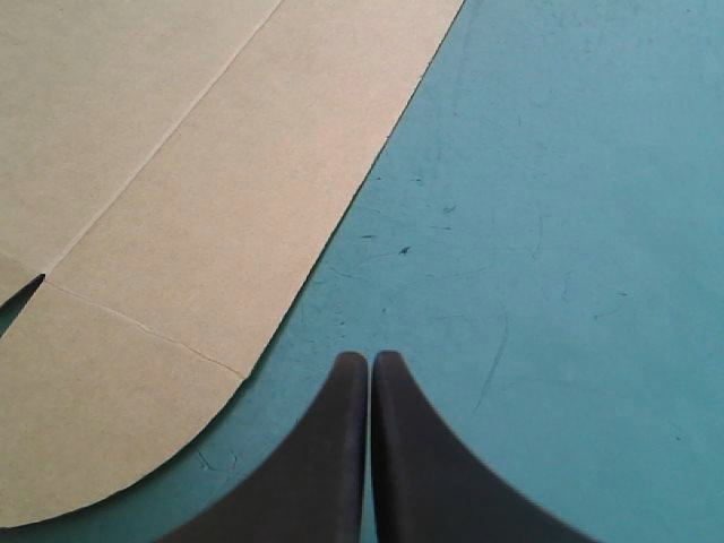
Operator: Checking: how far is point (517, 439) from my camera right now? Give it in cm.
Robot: About 22.7cm.
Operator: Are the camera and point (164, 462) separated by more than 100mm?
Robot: Yes.
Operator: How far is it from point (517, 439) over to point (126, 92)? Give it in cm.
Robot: Roughly 25.1cm in a straight line.
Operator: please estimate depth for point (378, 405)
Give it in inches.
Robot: Point (378, 405) sits about 3.8in away.
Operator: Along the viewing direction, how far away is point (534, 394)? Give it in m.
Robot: Around 0.237m.
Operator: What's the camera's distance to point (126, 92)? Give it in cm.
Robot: It's 29.1cm away.
